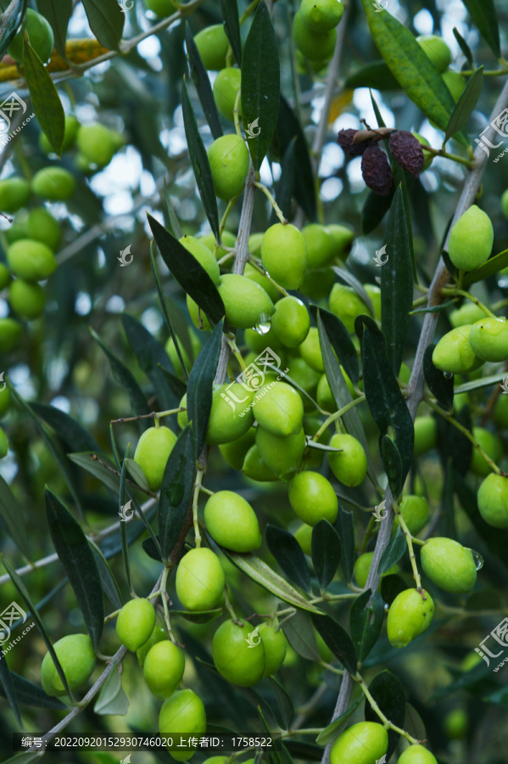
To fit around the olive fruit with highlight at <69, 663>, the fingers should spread 15 mm.
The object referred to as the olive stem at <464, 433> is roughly 35 mm long.
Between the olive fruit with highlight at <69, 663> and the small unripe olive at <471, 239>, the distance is 175 mm.
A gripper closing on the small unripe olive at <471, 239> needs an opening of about 13 mm.
